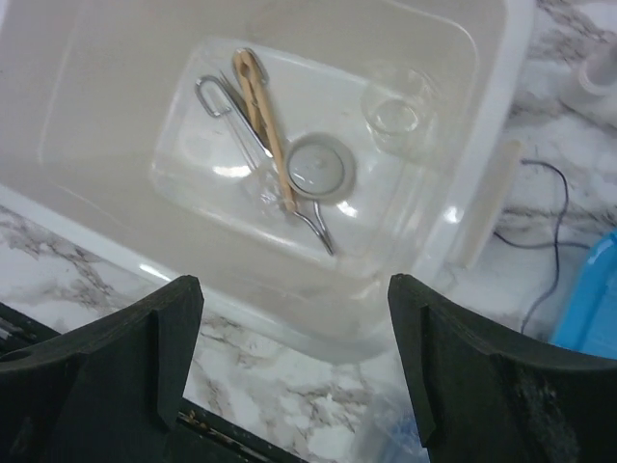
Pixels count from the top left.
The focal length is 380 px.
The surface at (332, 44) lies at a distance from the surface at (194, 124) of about 6.9 in.
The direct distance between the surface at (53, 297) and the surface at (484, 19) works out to 20.3 in.
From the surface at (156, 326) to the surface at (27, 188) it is 8.8 in.
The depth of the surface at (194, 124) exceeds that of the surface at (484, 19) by 8.6 in.
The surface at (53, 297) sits 17.9 in from the camera.
